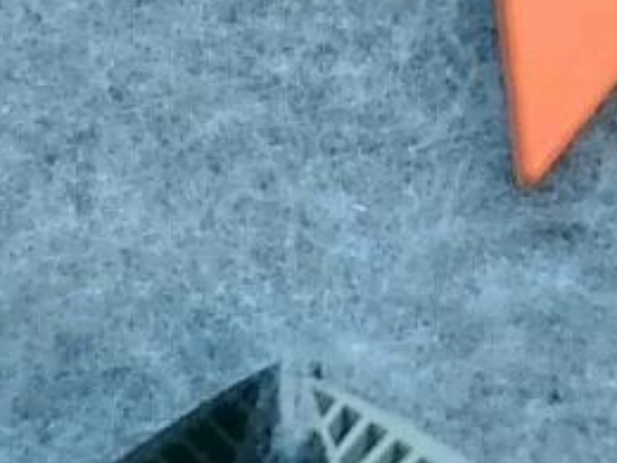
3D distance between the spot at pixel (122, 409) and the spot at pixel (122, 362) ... 6 mm
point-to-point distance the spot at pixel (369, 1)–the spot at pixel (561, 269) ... 41 mm
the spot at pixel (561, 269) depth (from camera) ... 129 mm
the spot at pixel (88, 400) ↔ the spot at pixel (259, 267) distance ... 27 mm
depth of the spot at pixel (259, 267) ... 132 mm
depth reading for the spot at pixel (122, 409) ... 132 mm
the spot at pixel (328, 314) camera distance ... 131 mm
